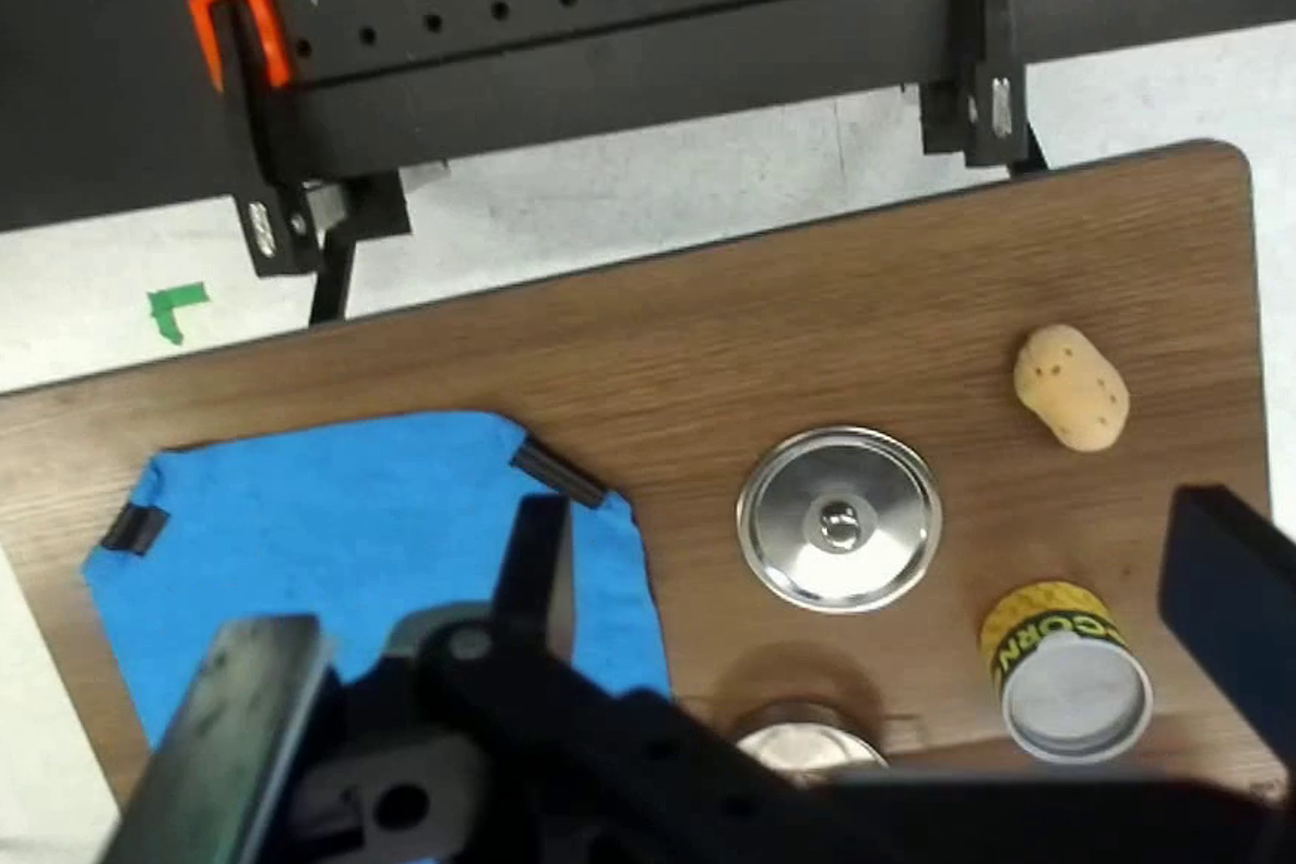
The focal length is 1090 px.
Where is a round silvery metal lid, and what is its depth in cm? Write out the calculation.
Location: (839, 507)
Endpoints: (738, 519), (940, 519)
Size in pixels = 940 − 738 = 202 px
True size ≈ 9.8 cm
Depth = focal length × true size ÷ size in pixels = 1090 × 9.8 ÷ 202 = 52.9 cm
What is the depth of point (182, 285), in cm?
135.2
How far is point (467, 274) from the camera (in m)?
1.233
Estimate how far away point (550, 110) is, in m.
0.420
